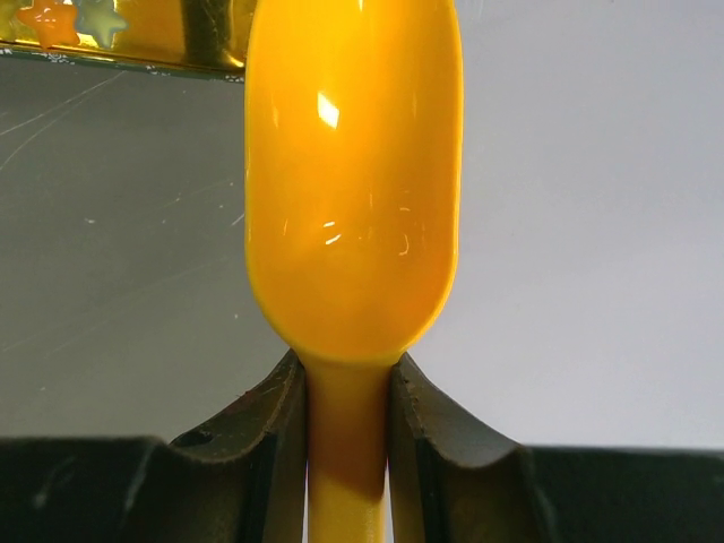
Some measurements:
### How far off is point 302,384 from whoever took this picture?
approximately 11.2 centimeters

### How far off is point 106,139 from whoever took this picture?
approximately 29.0 centimeters

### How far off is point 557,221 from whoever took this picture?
approximately 46.4 centimeters

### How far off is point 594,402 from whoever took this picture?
approximately 53.5 centimeters

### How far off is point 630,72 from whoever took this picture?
approximately 36.6 centimeters

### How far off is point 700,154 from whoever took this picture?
approximately 36.0 centimeters

